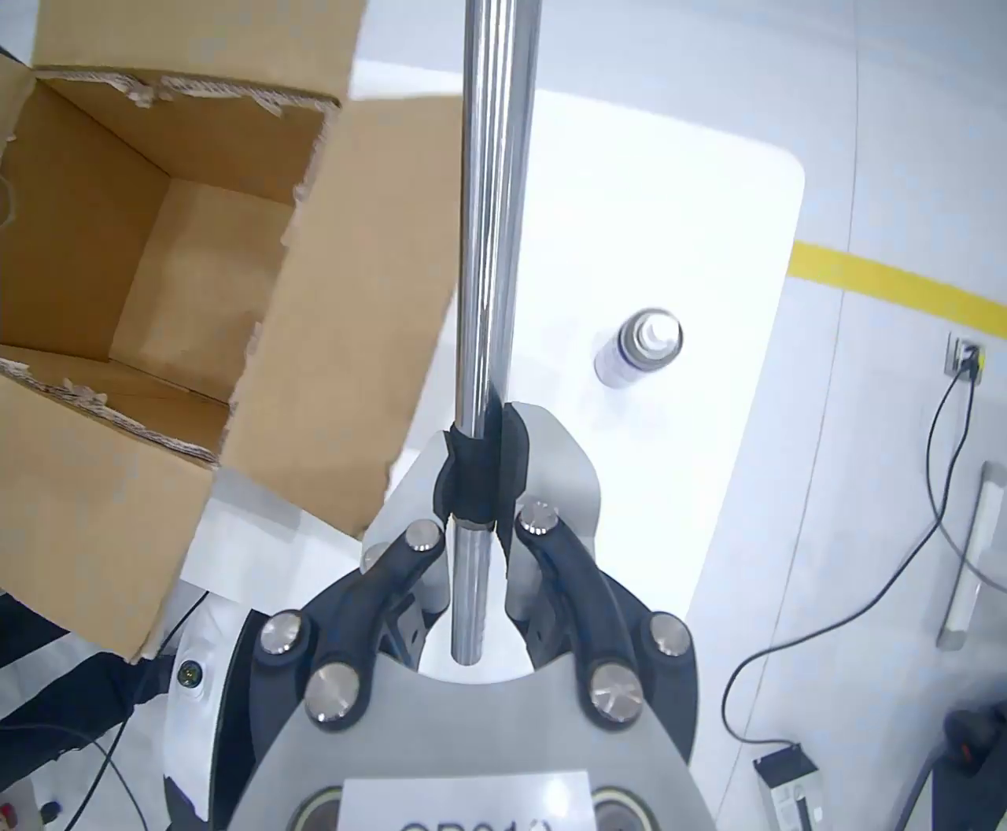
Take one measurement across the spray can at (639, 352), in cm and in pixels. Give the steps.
Physical span ≈ 4.2 cm
Opposite edges: (623, 323), (651, 373)
Span in pixels = √((651 - 623)² + (373 - 323)²) = 57 px
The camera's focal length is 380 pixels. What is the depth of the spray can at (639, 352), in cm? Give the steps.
Distance from the camera = focal length · physical span / span in pixels = 380 · 4.2 / 57 = 28.0 cm
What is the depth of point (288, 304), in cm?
21.8
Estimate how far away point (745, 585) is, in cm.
86.8
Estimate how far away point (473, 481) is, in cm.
12.1
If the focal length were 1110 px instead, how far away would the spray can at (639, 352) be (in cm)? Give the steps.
Distance from the camera = focal length · physical span / span in pixels = 1110 · 4.2 / 57 = 81.8 cm
